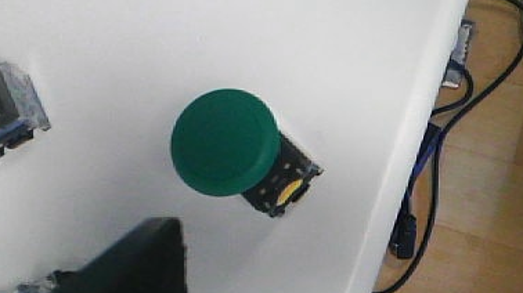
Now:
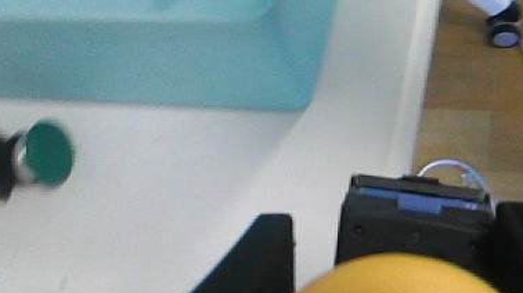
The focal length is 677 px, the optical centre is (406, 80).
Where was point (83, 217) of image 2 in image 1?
out of view
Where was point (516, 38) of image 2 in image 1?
out of view
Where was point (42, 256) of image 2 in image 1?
out of view
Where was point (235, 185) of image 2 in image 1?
out of view
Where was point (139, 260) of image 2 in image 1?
out of view
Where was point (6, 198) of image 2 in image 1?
out of view
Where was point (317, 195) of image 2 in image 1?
out of view
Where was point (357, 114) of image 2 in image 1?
out of view
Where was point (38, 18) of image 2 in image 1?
out of view
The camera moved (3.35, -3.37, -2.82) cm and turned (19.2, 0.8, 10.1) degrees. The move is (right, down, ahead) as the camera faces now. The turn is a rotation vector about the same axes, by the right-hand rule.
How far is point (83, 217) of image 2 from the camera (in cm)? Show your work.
In image 1: out of view, so can't triangulate
Depth ≈ 39.5 cm
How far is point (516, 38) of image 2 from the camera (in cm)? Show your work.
In image 1: out of view, so can't triangulate
Depth ≈ 126.7 cm
